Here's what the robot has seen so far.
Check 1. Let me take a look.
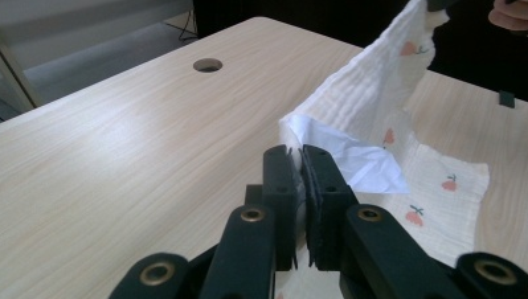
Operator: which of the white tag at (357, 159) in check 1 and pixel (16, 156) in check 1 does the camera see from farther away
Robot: pixel (16, 156) in check 1
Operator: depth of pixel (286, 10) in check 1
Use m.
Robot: 1.173 m
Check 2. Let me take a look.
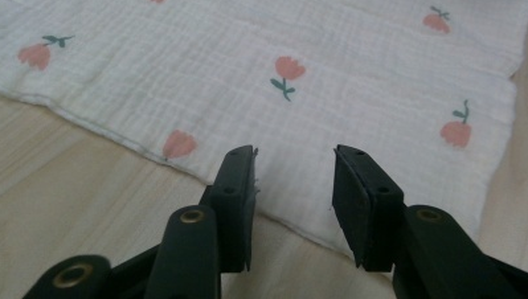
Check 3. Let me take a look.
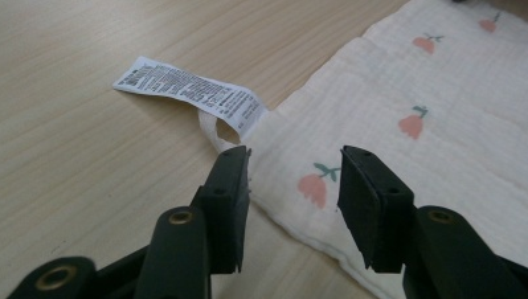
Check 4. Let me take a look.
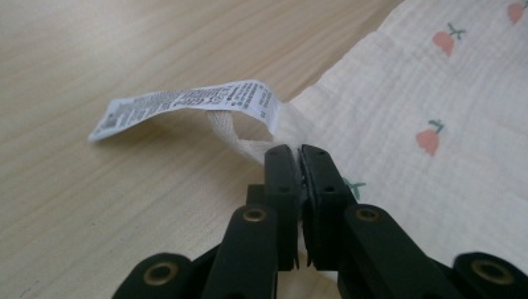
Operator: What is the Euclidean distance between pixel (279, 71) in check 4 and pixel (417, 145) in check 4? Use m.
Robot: 0.090 m
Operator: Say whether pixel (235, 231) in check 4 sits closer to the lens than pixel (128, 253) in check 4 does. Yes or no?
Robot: yes
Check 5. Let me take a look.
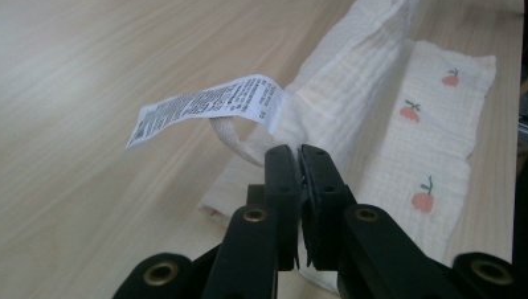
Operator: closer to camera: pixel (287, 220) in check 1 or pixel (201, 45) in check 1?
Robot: pixel (287, 220) in check 1
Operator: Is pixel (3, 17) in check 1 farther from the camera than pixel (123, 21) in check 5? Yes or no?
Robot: yes
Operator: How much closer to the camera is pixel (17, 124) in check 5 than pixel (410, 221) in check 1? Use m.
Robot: 0.067 m
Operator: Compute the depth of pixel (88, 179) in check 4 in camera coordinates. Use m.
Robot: 0.128 m
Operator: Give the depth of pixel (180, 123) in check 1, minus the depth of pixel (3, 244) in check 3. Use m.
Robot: 0.251 m
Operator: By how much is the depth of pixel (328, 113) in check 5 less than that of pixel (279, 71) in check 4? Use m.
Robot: 0.027 m
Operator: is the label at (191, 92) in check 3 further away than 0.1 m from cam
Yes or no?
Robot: yes
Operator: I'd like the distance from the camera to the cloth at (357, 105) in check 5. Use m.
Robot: 0.161 m
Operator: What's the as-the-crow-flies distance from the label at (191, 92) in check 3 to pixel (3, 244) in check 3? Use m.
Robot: 0.110 m
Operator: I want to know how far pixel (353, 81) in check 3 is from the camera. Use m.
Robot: 0.193 m
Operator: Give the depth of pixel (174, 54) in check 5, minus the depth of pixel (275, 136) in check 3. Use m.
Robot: 0.105 m
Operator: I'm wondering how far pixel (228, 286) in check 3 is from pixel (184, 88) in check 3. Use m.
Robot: 0.109 m
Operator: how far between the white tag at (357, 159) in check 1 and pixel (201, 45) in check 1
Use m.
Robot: 0.468 m
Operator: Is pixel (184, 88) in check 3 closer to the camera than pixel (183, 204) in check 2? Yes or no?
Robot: no
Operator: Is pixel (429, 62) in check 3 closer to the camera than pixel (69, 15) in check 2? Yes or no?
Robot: no
